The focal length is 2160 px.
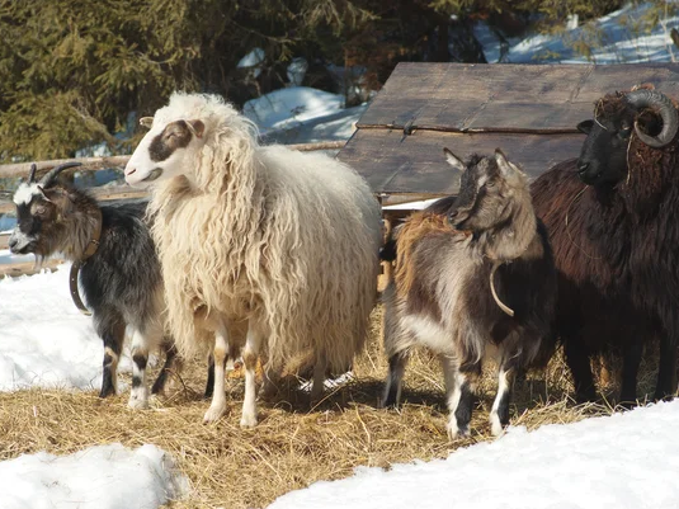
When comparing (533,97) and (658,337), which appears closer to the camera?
(658,337)

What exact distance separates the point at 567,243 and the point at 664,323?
1.03 metres

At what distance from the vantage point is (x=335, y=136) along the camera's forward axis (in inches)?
1451

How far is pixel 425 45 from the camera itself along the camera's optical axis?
3723 cm

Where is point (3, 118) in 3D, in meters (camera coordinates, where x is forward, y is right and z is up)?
(32.40, -5.04, 2.04)

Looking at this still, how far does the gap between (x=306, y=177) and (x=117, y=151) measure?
18970 mm

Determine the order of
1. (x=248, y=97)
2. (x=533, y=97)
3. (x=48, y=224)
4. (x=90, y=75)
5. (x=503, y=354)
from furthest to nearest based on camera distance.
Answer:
(x=248, y=97), (x=90, y=75), (x=533, y=97), (x=48, y=224), (x=503, y=354)

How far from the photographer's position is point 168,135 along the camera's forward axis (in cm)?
1347

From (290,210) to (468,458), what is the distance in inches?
110

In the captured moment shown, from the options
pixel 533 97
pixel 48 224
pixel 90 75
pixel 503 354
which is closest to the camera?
pixel 503 354

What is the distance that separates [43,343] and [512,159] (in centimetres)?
458

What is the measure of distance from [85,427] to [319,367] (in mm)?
2150

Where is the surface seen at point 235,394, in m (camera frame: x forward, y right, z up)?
(15.73, -0.76, -1.02)

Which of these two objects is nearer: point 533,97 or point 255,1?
point 533,97

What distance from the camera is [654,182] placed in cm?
1356

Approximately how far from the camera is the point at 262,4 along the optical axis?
3299cm

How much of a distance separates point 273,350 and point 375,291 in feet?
5.29

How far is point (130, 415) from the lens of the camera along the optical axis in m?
13.9

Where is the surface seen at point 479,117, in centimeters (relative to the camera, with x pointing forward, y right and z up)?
(1833, 118, 116)

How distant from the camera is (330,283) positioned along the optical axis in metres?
14.2

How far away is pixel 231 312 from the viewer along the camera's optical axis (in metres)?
13.9

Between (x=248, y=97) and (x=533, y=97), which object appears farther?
(x=248, y=97)

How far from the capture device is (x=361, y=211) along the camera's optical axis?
49.8 feet
